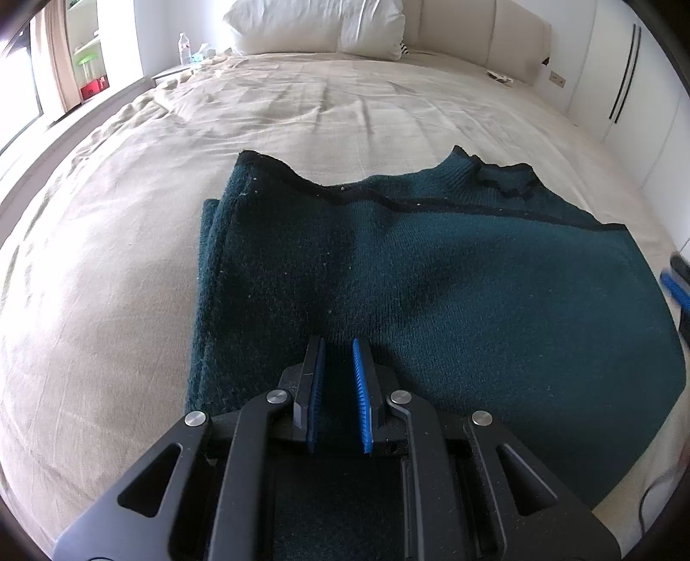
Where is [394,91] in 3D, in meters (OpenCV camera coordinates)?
(0.101, -0.329, 0.375)

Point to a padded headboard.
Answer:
(474,30)

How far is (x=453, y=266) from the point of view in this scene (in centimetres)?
13.4

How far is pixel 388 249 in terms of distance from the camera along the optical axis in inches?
5.43

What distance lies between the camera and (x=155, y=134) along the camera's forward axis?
234 millimetres

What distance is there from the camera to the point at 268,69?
1.432 ft

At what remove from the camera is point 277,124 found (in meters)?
0.246

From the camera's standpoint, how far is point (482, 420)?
61mm

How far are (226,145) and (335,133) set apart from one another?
111 mm

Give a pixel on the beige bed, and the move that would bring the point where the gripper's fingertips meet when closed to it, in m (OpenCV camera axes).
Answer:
[129,207], offset (-0.169, -0.093, 0.032)

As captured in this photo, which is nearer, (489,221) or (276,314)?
(276,314)

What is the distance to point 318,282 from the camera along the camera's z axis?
0.127 m

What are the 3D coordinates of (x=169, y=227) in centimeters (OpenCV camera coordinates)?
(-11.5, -3.6, 15.4)

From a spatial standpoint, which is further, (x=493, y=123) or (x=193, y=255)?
(x=493, y=123)

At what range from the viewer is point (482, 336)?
0.113 meters

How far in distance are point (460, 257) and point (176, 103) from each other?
0.465 m

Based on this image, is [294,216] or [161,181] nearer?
[294,216]

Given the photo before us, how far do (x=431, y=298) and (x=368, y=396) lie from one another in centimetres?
6.7

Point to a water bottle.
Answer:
(183, 45)

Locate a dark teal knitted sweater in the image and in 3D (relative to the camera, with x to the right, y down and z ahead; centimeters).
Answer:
(431, 276), at (4.8, -0.1, 13.0)

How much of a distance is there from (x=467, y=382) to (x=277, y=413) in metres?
0.083
